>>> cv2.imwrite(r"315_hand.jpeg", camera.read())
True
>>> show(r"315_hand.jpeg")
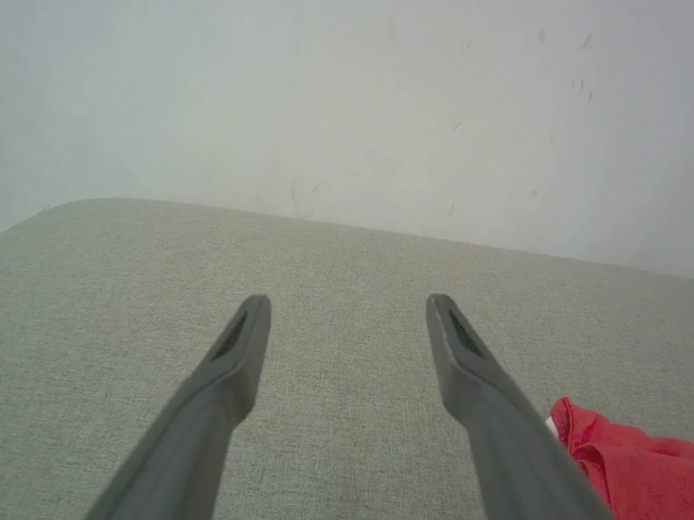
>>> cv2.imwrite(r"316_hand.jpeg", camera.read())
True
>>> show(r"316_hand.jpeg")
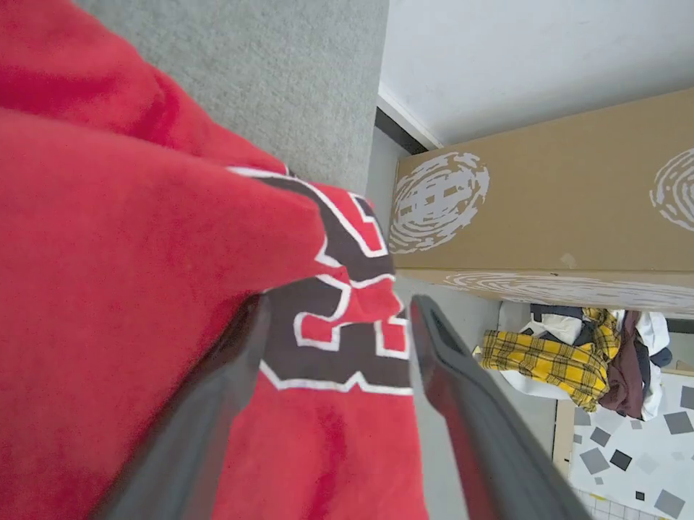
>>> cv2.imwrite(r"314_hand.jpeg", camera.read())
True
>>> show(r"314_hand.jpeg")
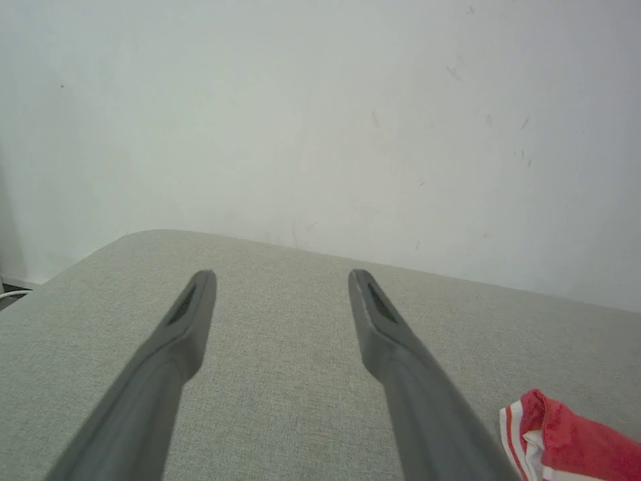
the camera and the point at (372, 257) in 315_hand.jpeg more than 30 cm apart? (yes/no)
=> yes
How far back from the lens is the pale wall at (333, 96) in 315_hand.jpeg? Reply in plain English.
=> I'd say 57.0 cm.
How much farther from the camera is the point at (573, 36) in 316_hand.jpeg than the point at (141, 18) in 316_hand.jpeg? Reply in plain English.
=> Approximately 35.6 cm.
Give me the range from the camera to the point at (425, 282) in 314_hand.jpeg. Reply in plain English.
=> About 51.1 cm from the camera.
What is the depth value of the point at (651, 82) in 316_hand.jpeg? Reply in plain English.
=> Estimated at 49.9 cm.
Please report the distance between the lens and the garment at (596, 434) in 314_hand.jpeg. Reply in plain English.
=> Its depth is about 23.6 cm.
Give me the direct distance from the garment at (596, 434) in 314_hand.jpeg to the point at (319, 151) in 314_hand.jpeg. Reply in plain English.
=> Just about 56.5 cm.
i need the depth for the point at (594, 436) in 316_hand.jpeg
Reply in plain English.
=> 127.2 cm or so.
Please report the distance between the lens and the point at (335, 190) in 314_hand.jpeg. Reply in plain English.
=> 68.4 cm.
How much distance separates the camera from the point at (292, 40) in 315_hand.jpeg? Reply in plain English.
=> Looks like 53.8 cm.
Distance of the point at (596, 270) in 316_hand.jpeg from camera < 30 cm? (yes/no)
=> no
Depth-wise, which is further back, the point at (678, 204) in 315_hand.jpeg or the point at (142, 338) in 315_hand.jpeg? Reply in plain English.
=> I think the point at (678, 204) in 315_hand.jpeg.
